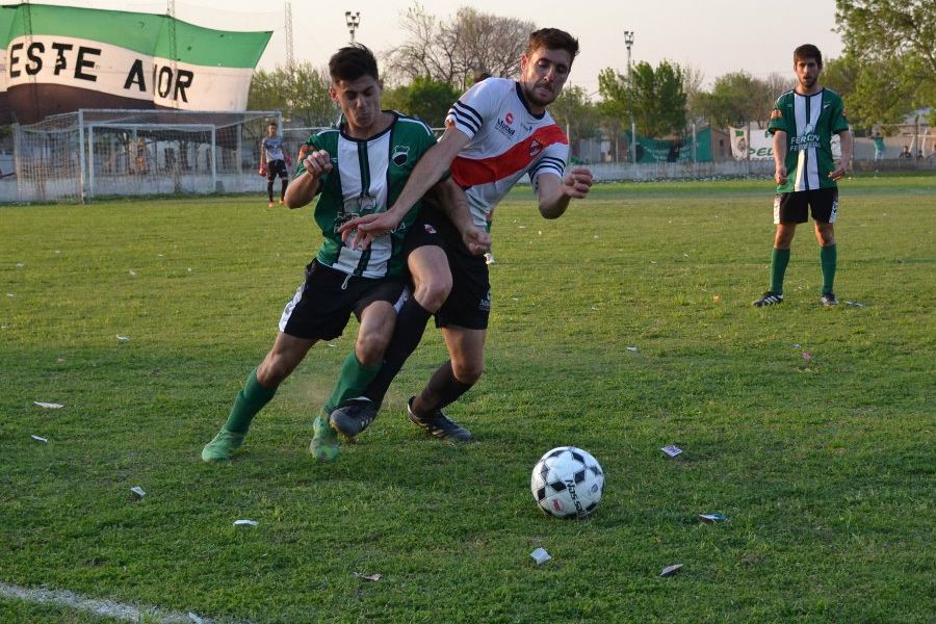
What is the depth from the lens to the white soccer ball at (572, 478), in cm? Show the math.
Edge pixels: (530, 483), (604, 483)
True span across the view ≈ 27.0 cm
Span in the image = 604 - 530 = 74 px
Focal length ≈ 1090 px
Depth = focal length · true span / span in the image = 1090 · 27.0 / 74 = 397.7 cm
